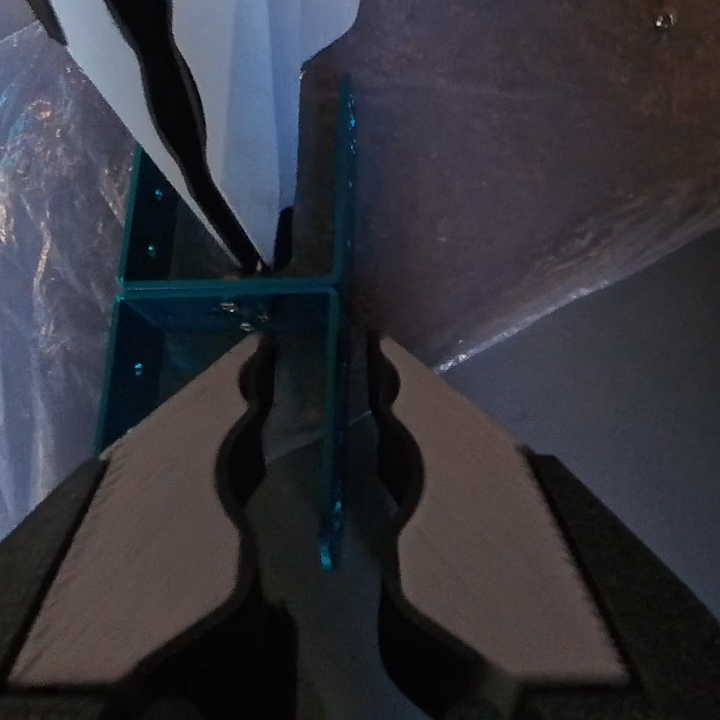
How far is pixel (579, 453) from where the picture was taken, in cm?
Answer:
Pixel (579, 453) sits about 14.5 cm away.
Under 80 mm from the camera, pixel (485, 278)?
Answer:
no
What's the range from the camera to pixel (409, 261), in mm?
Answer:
About 163 mm from the camera.
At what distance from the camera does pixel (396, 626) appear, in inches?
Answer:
About 2.8 in from the camera.
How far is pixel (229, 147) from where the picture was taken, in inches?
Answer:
Approximately 4.9 in.
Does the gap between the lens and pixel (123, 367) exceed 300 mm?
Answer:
no
